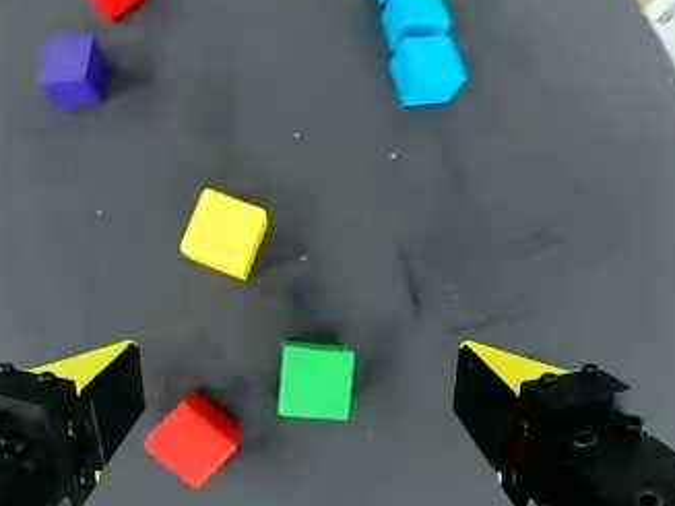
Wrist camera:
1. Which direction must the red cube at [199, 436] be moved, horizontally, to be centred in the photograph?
right
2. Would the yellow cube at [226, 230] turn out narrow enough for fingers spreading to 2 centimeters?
no
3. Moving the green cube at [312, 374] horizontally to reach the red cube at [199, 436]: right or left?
left
